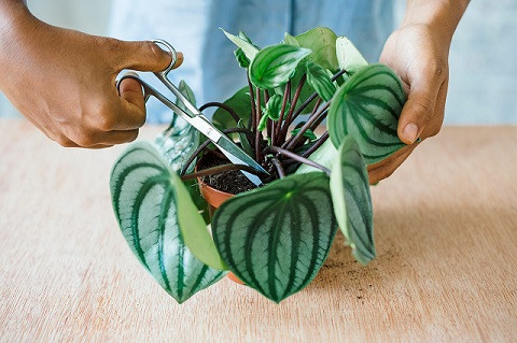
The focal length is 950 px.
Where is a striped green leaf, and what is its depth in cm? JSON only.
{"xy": [162, 222], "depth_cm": 66.1}
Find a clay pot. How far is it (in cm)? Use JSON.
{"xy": [213, 205], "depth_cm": 72.8}
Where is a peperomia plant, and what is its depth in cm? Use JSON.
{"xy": [290, 157], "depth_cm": 70.5}
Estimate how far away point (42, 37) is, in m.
0.703
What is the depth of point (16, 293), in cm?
76.1
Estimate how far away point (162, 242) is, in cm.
66.5
